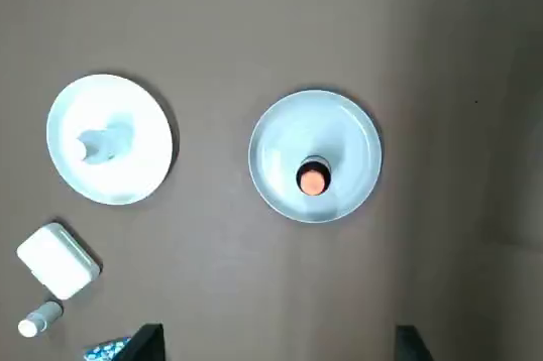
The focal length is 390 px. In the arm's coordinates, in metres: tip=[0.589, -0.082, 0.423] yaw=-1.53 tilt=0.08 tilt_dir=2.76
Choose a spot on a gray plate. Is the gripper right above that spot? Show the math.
Gray plate: pixel (352, 124)
Going straight down, the gripper lands at: (309, 193)
Gap right in the picture ≈ 0.058 m
Gap up in the picture ≈ 0.082 m
Picture right, in the arm's axes = (cos(yaw), sin(yaw)) = (cos(-1.53), sin(-1.53)) = (0.041, -0.999)
Picture up, in the arm's axes = (-sin(yaw), cos(yaw)) = (0.999, 0.041)
Move = gap right × picture right + gap up × picture up = 0.058 × (0.041, -0.999) + 0.082 × (0.999, 0.041) = (0.084, -0.055) m
New position = tip + move = (0.589, -0.082) + (0.084, -0.055) = (0.673, -0.137) m
Distance to move = √(0.084² + (-0.055)²) = 0.100 m
Lined up (within 0.02 m)? 0.100 ≥ 0.02, so no
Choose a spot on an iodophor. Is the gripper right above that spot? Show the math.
Iodophor: pixel (314, 176)
Going straight down, the gripper lands at: (309, 193)
Gap right in the picture ≈ 0.007 m
Gap up in the picture ≈ 0.021 m
Picture right, in the arm's axes = (cos(yaw), sin(yaw)) = (cos(-1.53), sin(-1.53)) = (0.041, -0.999)
Picture up, in the arm's axes = (-sin(yaw), cos(yaw)) = (0.999, 0.041)
Move = gap right × picture right + gap up × picture up = 0.007 × (0.041, -0.999) + 0.021 × (0.999, 0.041) = (0.021, -0.006) m
New position = tip + move = (0.589, -0.082) + (0.021, -0.006) = (0.610, -0.088) m
Distance to move = √(0.021² + (-0.006)²) = 0.022 m
Lined up (within 0.02 m)? 0.022 ≥ 0.02, so no
